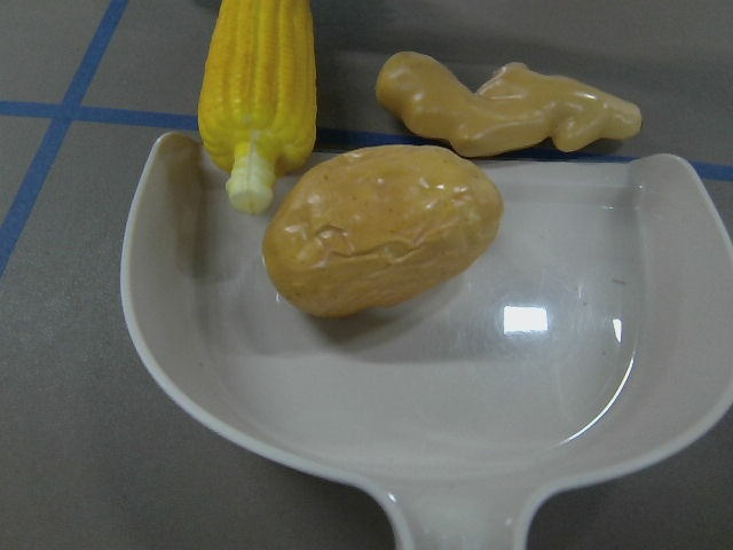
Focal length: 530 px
From the viewpoint of this photo, the point at <37, 480> is 20 cm away.
The point at <562, 430> is at a depth of 21 cm.
Looking through the camera, the point at <244, 452> is about 20 cm away.
